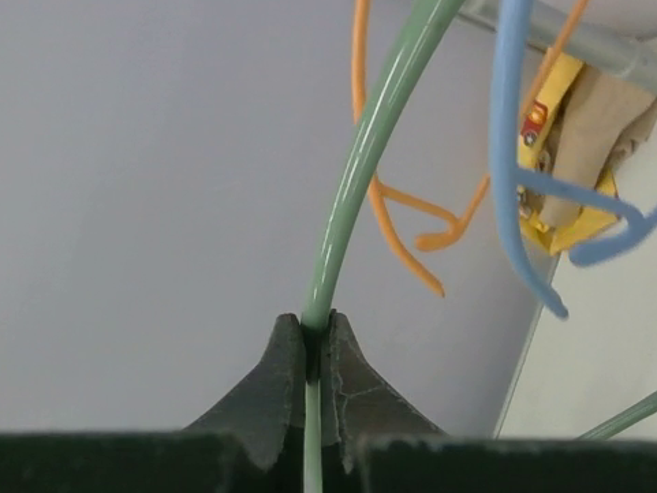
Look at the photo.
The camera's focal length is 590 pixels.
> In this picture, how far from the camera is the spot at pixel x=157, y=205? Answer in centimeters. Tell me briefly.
Around 76.0 cm.
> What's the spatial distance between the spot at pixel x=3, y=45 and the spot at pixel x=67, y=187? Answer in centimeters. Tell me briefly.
Straight line: 17.9 cm.
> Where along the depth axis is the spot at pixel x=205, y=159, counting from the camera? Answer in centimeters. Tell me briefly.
Roughly 76.7 cm.
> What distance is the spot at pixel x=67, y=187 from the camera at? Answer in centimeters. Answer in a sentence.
That's 73.2 cm.
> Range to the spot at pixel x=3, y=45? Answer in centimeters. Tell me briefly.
Estimated at 69.5 cm.
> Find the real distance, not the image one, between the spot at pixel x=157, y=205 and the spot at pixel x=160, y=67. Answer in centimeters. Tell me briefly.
Close to 17.3 cm.
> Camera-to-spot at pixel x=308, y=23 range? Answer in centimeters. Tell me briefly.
Roughly 77.5 cm.
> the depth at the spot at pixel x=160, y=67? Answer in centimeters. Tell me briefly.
Close to 74.0 cm.
